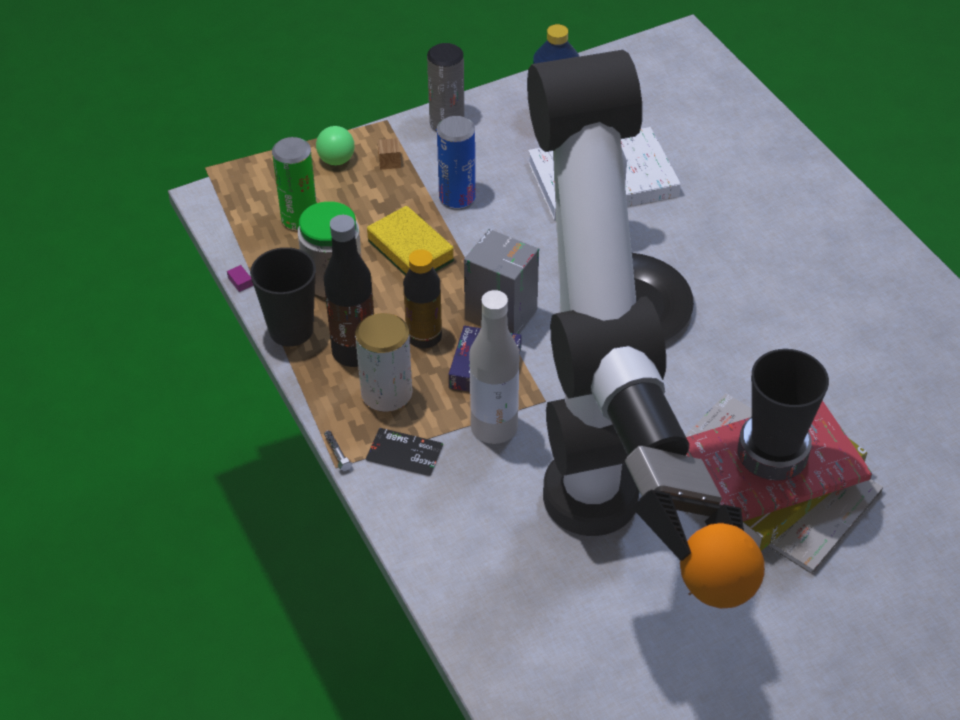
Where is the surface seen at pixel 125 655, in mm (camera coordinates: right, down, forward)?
(-587, 490, 2632)

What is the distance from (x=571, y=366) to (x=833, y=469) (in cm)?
48.6

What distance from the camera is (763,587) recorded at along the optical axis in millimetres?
1854

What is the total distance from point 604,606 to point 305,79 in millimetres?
2083

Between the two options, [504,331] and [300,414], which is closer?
[504,331]

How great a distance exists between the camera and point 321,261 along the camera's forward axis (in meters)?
2.104

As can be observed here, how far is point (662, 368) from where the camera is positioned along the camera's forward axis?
1590 mm

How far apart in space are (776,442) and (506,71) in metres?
1.965

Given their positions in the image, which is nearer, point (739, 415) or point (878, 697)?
point (878, 697)

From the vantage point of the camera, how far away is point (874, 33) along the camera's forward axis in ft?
12.224

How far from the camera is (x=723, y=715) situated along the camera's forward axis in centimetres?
174.5

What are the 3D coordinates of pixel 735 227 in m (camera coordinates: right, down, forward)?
(0.362, -0.188, 2.252)

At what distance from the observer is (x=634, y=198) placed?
2273 millimetres

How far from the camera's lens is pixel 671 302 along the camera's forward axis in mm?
2145

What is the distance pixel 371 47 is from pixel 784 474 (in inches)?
82.94

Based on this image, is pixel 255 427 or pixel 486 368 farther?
pixel 255 427

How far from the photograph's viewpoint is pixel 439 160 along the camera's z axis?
2226 mm
